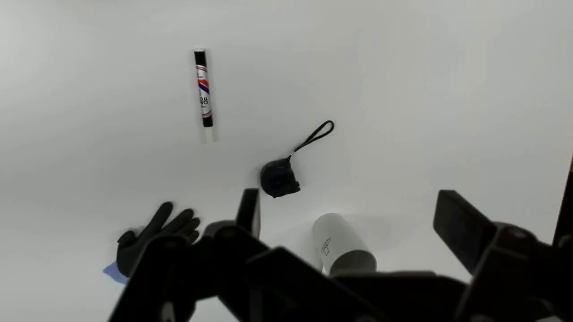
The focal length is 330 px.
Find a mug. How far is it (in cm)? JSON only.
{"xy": [338, 237], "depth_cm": 56.2}
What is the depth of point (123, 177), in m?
0.54
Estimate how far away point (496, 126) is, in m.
0.65
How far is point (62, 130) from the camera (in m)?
0.49
